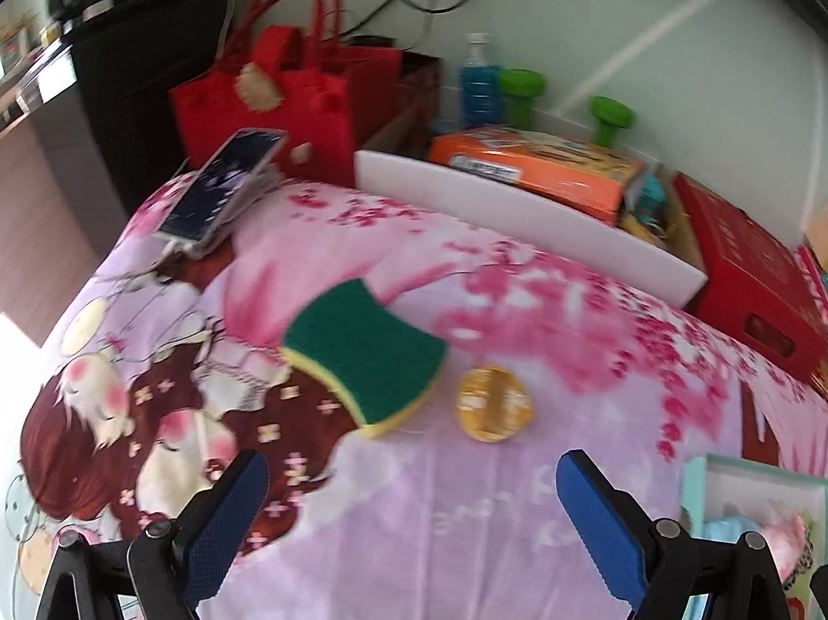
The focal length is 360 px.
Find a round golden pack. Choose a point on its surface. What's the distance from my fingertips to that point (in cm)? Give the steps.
Where the fingertips would meet: at (409, 446), depth ≈ 13.1 cm
Round golden pack: at (492, 404), depth ≈ 22.5 cm
Forward = object depth - fingertip depth = 22.5 - 13.1 = 9.4 cm
Right of the fingertips ≈ 5.3 cm
Down from the fingertips ≈ -0.2 cm
Distance = √(forward² + right² + down²) = √(9.4² + 5.3² + (-0.2)²) = 10.8 cm
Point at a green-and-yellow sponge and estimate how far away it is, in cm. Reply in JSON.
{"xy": [365, 357], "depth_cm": 22.0}
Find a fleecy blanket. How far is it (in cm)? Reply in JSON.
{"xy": [412, 536], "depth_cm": 19.3}
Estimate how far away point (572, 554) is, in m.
0.190
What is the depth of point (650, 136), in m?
0.424
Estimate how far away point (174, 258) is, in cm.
28.4
